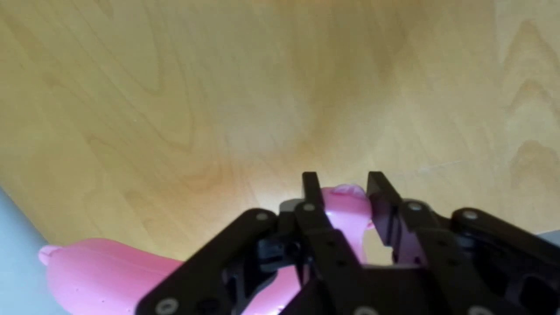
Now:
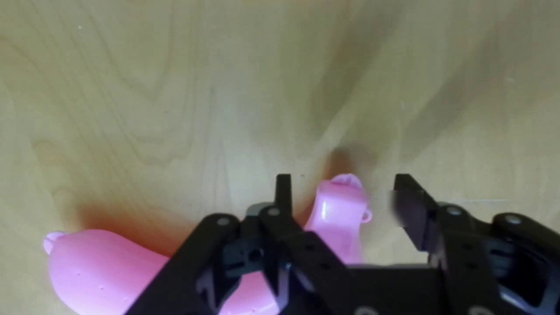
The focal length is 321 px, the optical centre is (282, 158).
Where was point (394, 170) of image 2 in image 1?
[370, 158]
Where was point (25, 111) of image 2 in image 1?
[114, 177]
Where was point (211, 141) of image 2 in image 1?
[234, 168]
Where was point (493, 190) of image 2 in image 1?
[453, 154]
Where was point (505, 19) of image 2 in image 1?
[416, 34]
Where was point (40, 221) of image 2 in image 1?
[140, 246]
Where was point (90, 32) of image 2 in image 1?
[140, 119]
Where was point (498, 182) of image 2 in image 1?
[455, 148]
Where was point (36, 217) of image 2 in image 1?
[137, 243]
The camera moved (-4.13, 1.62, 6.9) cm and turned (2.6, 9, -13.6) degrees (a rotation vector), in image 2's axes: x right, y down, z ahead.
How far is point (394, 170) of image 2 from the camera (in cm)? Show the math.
Match in image 1: (370, 158)
Lens distortion: small
With the camera's turn undone = (370, 158) rotated by (-2.6, -9, 13.6) degrees = (314, 187)
Shift in x = 314 - 394 = -80 px
Pixels from centre = 314 - 282 = 32 px
Depth = (focal length * move right - pixels from centre * move ahead) / shift = (321 * (-4.13) - 32 * 6.9) / (-80) = (-1325.73 - 220.8) / (-80) = -1546.53 / (-80) = 19.3 cm
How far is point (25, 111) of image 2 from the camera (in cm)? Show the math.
Match in image 1: (114, 177)
Lens distortion: small
With the camera's turn undone = (114, 177) rotated by (-2.6, -9, 13.6) degrees = (42, 144)
Shift in y = 144 - 111 = 33 px
Pixels from centre = 144 - 158 = -14 px
Depth = (focal length * move down - pixels from centre * move ahead) / shift = (321 * 1.62 - (-14) * 6.9) / 33 = (520.02 - (-96.6)) / 33 = 616.62 / 33 = 18.7 cm
